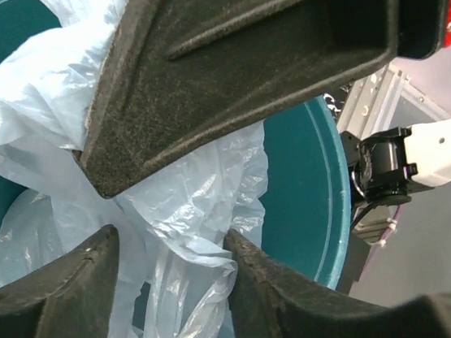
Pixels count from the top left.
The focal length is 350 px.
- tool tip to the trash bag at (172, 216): 2 inches.
